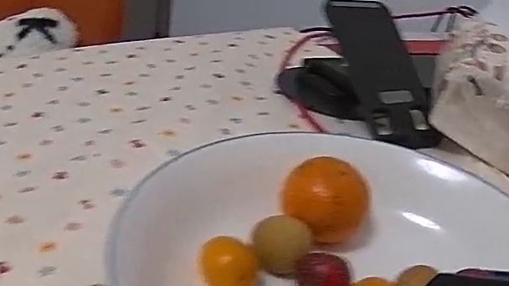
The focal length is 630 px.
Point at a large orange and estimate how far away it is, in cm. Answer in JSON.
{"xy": [325, 196], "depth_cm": 27.4}
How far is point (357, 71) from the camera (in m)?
0.402
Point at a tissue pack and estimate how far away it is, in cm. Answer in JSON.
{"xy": [495, 106], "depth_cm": 36.2}
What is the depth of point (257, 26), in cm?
147.7
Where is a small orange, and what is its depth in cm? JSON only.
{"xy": [228, 265], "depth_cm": 25.0}
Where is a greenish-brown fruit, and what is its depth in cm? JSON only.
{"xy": [283, 244], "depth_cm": 26.1}
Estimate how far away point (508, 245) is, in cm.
27.0
